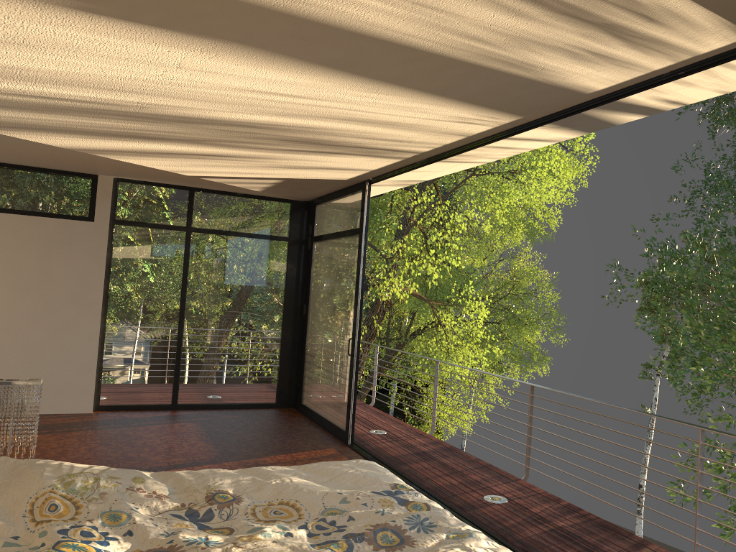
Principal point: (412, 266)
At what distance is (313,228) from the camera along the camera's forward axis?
747cm

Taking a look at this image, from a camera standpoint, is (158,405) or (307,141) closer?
(307,141)

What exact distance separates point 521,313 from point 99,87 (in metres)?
16.5

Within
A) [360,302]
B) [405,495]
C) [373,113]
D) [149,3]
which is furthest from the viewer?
[360,302]

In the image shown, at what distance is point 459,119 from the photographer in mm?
3489

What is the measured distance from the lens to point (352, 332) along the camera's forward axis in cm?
603

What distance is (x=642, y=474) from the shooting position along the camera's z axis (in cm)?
2303

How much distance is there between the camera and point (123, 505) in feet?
7.22

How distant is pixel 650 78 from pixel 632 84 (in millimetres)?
101

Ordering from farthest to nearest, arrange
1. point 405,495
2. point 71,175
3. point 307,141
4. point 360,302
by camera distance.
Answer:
point 71,175 → point 360,302 → point 307,141 → point 405,495

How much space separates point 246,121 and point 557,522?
10.4ft

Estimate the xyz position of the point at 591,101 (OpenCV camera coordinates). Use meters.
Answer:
(0.92, -0.84, 3.25)

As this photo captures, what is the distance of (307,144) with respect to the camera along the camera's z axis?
3892mm

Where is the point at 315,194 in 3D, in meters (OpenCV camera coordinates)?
(-1.06, -0.80, 7.01)

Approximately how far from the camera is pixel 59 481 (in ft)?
7.36

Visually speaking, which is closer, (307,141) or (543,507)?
(307,141)

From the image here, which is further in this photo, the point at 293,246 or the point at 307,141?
the point at 293,246

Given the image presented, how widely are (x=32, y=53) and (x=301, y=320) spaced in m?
5.83

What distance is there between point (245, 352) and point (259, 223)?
1.52m

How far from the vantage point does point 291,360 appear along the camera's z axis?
7.60 metres

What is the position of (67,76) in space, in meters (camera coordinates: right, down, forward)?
(-1.21, -0.67, 2.24)

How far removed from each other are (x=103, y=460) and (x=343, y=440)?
2057 mm

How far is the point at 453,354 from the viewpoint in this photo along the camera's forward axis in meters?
12.4
